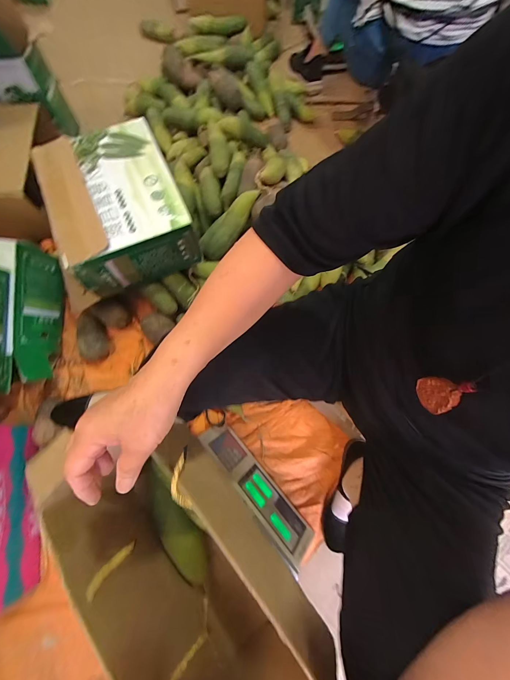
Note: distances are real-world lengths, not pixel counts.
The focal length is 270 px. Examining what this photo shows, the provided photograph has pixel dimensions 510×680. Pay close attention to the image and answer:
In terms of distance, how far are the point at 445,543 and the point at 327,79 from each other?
1.568m

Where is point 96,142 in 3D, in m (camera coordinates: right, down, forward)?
(-0.373, -0.465, 0.651)

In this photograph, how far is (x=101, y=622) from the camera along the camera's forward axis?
294mm

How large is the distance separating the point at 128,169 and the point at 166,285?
0.866 feet

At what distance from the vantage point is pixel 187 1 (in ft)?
4.431

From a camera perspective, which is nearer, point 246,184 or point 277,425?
point 277,425

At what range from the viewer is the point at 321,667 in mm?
284

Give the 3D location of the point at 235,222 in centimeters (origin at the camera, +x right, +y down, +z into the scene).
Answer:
(-5.1, -31.6, 73.7)

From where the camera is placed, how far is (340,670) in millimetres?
330

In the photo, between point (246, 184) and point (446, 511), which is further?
point (246, 184)

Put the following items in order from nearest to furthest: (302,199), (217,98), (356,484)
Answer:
(302,199), (356,484), (217,98)

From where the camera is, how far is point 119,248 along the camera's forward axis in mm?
558

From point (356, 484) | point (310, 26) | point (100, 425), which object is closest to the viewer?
point (100, 425)

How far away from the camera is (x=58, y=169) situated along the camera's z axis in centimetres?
63.9

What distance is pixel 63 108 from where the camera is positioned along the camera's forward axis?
917mm

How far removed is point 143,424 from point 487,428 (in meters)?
0.294

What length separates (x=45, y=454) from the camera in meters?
0.354

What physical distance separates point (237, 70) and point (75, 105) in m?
0.673

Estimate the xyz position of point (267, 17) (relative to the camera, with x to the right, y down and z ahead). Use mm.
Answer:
(63, -1647, 1419)

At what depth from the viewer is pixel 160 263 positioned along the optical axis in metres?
0.637

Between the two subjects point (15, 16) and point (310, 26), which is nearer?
point (15, 16)

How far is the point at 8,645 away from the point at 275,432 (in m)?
0.662

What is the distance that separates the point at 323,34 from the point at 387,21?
525 millimetres
